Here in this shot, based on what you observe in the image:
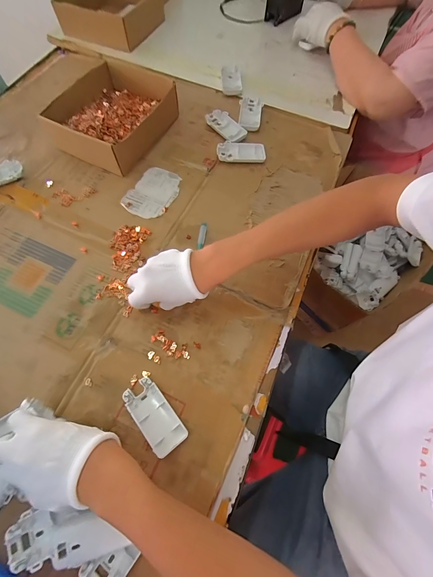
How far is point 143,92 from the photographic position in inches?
23.61

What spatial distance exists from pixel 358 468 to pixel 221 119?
25.39 inches

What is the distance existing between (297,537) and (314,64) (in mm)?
935

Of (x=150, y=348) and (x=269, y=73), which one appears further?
(x=269, y=73)

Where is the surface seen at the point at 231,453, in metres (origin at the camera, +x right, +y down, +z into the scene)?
(0.020, 0.213, 0.364)

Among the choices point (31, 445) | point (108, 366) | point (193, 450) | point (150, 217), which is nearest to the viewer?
point (31, 445)

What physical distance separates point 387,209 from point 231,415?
32.6 centimetres

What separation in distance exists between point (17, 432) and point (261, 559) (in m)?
0.28

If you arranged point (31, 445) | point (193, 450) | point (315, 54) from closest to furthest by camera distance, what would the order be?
point (31, 445)
point (193, 450)
point (315, 54)

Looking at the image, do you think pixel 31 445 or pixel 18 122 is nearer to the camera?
pixel 31 445

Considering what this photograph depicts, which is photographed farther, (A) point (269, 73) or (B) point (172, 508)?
(A) point (269, 73)

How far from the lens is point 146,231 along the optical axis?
0.49 metres

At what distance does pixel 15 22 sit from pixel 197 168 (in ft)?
2.88

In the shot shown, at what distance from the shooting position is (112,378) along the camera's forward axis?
1.290 feet

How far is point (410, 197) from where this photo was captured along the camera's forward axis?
30.1 centimetres

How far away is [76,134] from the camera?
0.49m

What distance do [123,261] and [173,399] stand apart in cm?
23.1

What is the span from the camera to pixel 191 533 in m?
0.27

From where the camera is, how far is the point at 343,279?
0.71 metres

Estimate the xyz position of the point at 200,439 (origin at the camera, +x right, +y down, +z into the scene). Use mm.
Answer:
(-21, 195, 366)

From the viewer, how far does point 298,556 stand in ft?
1.30

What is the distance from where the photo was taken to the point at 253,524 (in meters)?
0.45

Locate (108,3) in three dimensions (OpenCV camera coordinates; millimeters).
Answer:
(-302, -795, 786)
